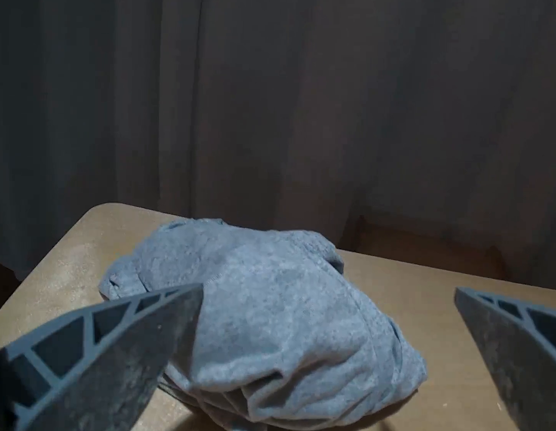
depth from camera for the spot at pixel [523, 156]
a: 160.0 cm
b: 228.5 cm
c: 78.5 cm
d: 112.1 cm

c

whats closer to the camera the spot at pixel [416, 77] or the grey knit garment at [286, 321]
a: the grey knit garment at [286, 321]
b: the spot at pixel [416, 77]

a

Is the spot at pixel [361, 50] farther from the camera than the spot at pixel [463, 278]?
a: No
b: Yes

b

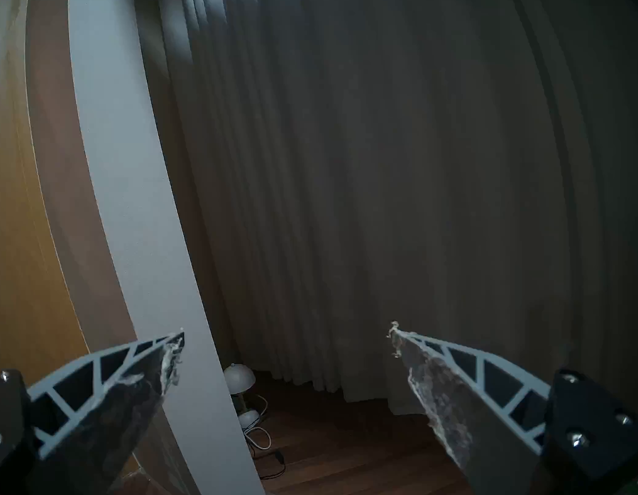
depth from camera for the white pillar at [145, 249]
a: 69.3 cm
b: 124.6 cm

a

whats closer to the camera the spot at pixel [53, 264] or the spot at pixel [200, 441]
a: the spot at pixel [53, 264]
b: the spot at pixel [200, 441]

b

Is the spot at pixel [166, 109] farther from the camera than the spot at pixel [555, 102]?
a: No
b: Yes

b

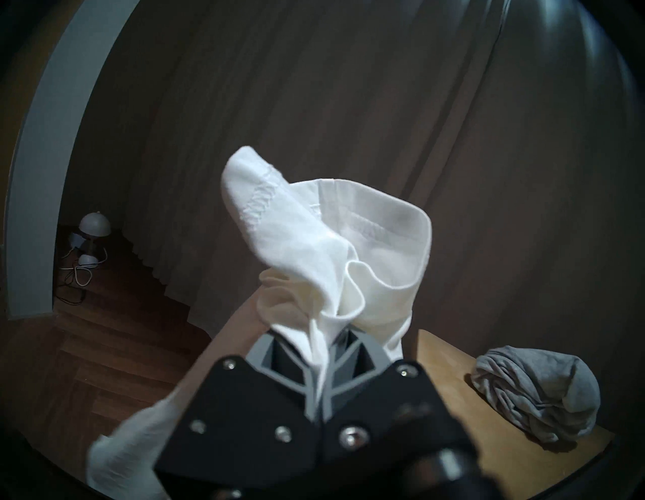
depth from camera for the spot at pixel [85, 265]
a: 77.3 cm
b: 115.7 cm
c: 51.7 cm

b

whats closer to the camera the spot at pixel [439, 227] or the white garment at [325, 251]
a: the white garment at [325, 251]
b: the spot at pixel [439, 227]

a

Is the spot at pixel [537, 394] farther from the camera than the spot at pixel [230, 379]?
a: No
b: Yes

b

